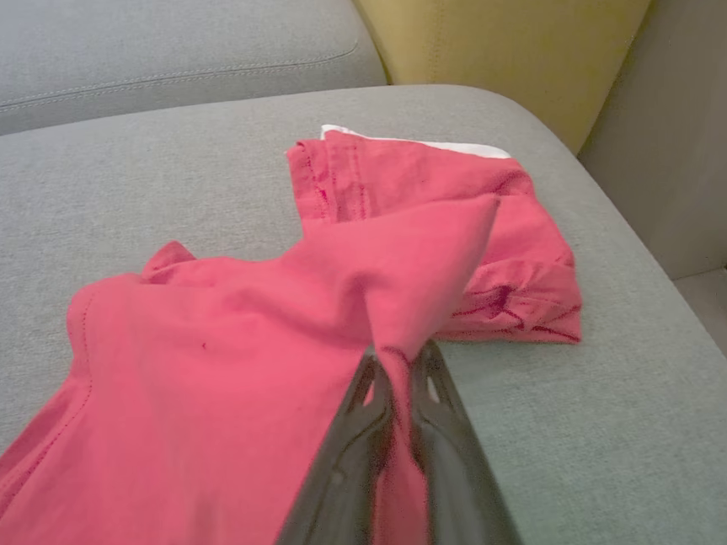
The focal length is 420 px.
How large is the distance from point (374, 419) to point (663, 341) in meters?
0.243

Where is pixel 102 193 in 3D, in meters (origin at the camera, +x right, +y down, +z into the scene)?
(-0.178, -0.053, 0.300)

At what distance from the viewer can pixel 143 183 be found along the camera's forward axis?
0.308 m

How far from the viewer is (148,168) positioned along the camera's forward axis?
0.321 metres

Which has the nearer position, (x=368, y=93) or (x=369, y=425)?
(x=369, y=425)

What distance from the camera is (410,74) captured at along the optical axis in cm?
56.4

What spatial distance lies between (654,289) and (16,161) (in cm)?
47.5

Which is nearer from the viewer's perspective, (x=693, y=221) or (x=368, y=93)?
(x=368, y=93)

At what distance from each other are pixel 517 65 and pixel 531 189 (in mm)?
325

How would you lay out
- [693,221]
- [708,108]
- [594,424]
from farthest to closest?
[693,221], [708,108], [594,424]

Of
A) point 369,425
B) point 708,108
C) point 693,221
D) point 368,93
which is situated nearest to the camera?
point 369,425

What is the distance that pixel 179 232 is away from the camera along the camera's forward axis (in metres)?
0.275

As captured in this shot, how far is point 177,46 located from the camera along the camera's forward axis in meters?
0.510

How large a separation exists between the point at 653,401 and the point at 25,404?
0.325m

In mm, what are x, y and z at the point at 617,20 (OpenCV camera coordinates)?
(312, -310, 510)

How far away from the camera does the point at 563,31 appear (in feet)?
1.668

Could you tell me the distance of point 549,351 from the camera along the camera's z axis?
0.229 m

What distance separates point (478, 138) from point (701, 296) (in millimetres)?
589

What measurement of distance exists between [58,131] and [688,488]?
1.662ft

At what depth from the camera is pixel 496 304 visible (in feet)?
0.701

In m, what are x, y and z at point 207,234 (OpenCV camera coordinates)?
(-0.098, -0.023, 0.275)

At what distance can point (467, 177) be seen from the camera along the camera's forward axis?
0.882 feet
